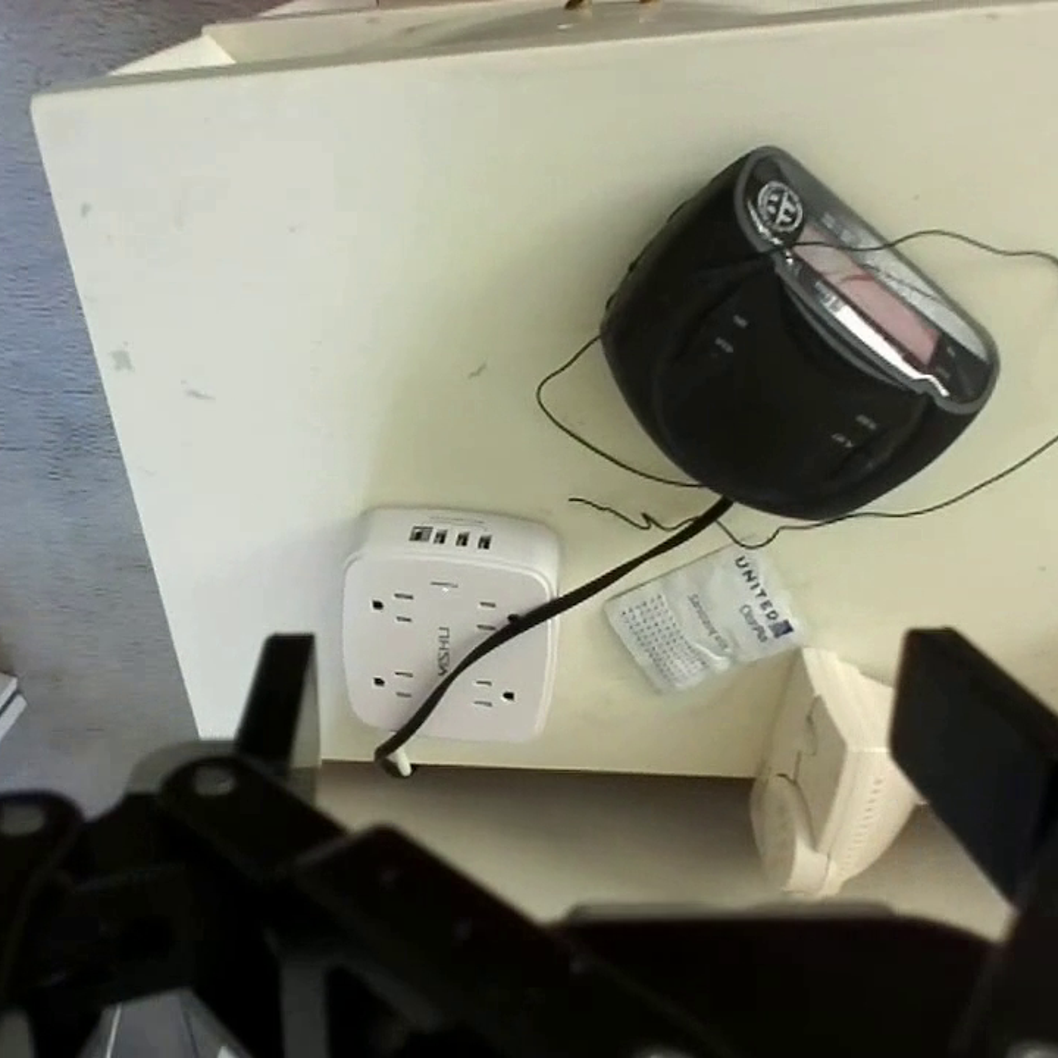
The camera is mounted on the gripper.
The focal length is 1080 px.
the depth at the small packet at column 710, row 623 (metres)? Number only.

0.511

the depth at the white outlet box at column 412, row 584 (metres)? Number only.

0.483

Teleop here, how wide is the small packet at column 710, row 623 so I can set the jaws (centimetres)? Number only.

7.8

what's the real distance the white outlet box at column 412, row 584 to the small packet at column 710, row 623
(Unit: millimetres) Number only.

146

